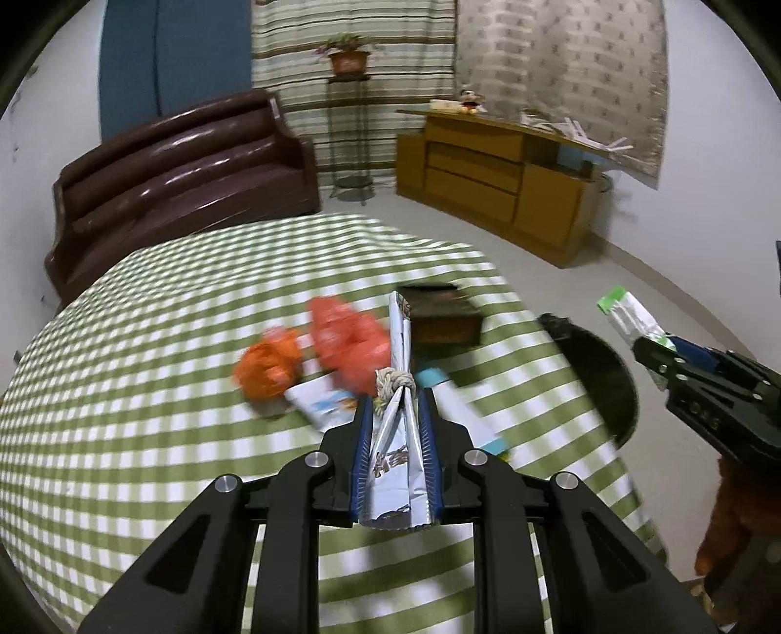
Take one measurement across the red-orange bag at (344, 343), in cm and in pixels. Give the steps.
Physical size ~ 4.0 cm
Edges: (332, 369), (359, 312)
Apparent size = sqrt((359 - 332)**2 + (369 - 312)**2) = 63 px
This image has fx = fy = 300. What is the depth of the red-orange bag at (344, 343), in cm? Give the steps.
Depth = focal length * physical size / apparent size = 300 * 4.0 / 63 = 19.0 cm
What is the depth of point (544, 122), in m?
1.271
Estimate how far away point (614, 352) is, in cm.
34.3
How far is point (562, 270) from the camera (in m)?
1.320
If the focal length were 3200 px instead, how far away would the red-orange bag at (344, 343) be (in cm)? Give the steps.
Depth = focal length * physical size / apparent size = 3200 * 4.0 / 63 = 203.2 cm
